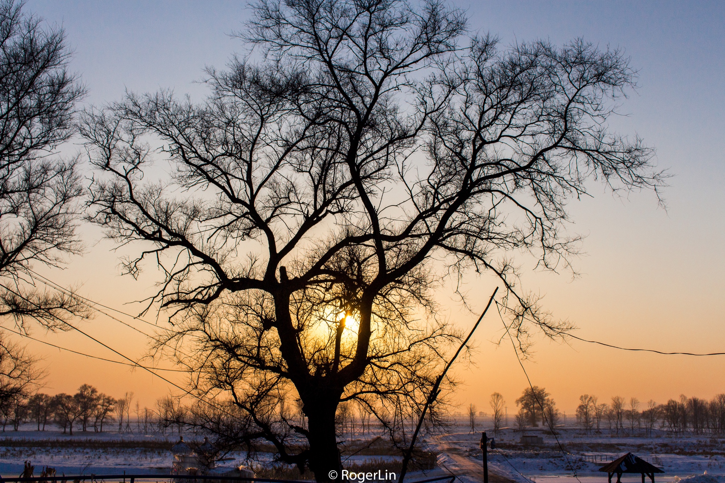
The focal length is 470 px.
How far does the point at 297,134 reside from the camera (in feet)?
37.6

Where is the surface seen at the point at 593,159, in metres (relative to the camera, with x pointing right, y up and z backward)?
(5.05, 1.79, -10.39)

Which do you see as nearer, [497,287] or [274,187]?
[497,287]

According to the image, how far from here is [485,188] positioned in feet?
35.2

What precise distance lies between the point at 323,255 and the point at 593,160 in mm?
6480

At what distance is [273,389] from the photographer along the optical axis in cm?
1189

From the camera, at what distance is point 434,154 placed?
11.1m

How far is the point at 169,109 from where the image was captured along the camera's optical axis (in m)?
11.4

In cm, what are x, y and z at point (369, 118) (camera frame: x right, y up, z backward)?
(16, 290, -1119)

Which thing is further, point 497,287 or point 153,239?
point 153,239

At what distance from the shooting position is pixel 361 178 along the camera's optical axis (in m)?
11.2

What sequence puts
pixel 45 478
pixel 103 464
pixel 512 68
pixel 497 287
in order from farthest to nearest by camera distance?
1. pixel 103 464
2. pixel 512 68
3. pixel 45 478
4. pixel 497 287

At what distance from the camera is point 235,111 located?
11492 millimetres

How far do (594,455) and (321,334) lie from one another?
44441 mm

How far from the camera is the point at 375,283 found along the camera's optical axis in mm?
10305

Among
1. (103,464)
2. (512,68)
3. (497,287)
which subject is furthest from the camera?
(103,464)

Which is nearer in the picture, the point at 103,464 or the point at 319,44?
the point at 319,44

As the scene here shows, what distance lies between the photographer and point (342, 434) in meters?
12.2

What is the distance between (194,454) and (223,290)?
27191 millimetres

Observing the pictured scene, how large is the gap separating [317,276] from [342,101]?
413 centimetres

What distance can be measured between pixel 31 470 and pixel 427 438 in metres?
65.1

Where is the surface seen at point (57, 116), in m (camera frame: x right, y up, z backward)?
(-8.42, 3.45, -13.10)

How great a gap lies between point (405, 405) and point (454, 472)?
18443mm
